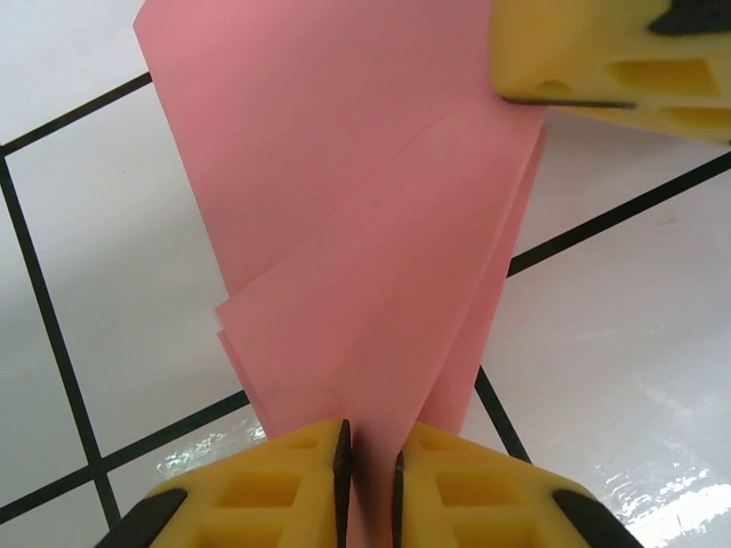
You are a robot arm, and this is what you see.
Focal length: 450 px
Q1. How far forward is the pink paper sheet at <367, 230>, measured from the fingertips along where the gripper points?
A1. 4.1 centimetres.

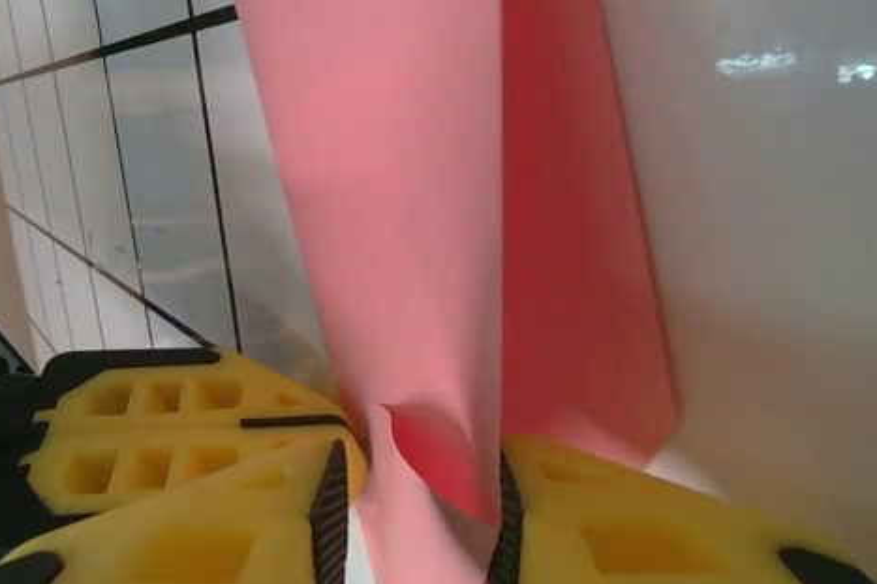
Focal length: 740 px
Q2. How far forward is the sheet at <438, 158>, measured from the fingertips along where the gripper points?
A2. 3.4 centimetres.

